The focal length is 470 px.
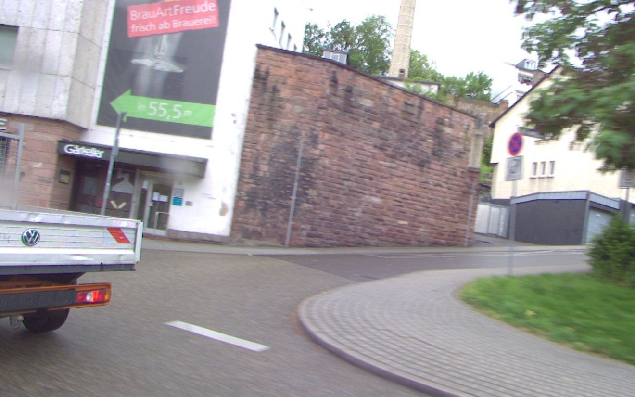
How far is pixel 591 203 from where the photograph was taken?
26.8 m

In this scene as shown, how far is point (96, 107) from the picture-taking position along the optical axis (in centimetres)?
2013

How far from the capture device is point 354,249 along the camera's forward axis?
18803mm

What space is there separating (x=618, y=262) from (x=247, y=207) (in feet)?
40.9

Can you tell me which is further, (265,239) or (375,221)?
(375,221)

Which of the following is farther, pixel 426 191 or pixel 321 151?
pixel 426 191

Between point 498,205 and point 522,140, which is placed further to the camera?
point 498,205

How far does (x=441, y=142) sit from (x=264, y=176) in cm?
829

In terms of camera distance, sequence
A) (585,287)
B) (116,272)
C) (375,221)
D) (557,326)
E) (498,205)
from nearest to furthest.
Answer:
1. (116,272)
2. (557,326)
3. (585,287)
4. (375,221)
5. (498,205)

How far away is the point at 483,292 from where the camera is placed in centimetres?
933

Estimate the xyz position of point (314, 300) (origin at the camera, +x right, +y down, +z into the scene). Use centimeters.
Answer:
(-4, 170, 815)

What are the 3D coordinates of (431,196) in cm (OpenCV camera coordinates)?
(517, -8, 2102)

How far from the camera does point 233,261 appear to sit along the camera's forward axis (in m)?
13.1

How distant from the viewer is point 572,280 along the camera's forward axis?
11.6 m

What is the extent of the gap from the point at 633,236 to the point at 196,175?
48.7ft

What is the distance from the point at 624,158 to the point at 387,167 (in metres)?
13.4

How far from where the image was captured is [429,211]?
21009 mm

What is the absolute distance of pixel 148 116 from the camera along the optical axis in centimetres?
1966

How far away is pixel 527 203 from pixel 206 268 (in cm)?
2612

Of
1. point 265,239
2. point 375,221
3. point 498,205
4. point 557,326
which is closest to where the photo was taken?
point 557,326

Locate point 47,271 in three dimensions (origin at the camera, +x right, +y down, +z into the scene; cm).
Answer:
(-200, 53, 377)

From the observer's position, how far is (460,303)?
872cm

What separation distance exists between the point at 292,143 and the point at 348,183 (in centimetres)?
264
